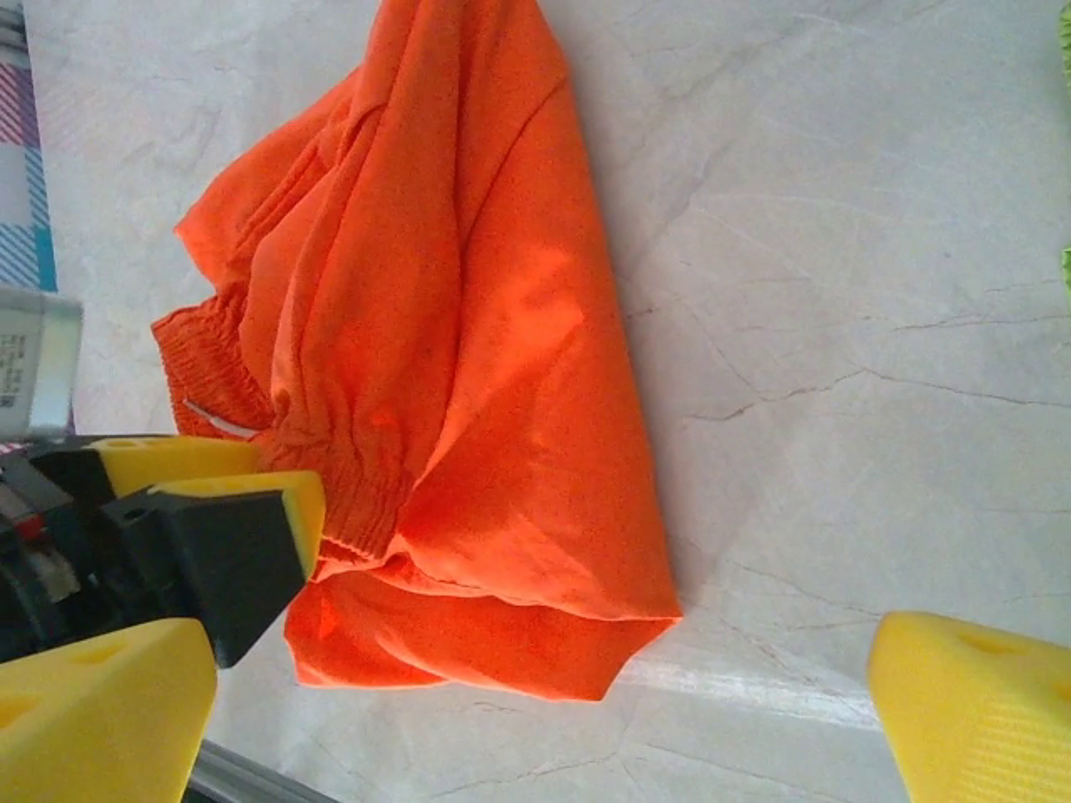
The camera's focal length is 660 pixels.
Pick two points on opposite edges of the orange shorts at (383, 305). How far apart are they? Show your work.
Physical size: about 29.6 cm
Endpoints: (337, 85), (463, 682)
Size in the image = sqrt((463 - 337)^2 + (682 - 85)^2) = 610 px
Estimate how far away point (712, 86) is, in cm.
24.4
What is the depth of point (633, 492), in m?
0.248
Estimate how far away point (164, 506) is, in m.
0.191
